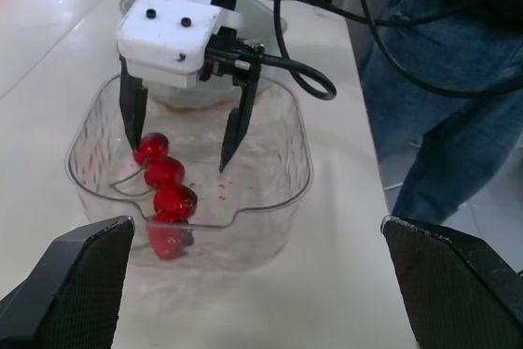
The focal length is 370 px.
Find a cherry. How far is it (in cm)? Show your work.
Position in the image: (153, 146)
Edge pixels: (134, 153), (168, 140)
Size in pixels = sqrt((168 - 134)^2 + (153 - 140)^2) = 36 px
True size ≈ 3.1 cm
Depth = focal length * true size / size in pixels = 370 * 3.1 / 36 = 31.9 cm
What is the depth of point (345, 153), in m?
0.357
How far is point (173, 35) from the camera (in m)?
0.186
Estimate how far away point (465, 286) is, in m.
0.068
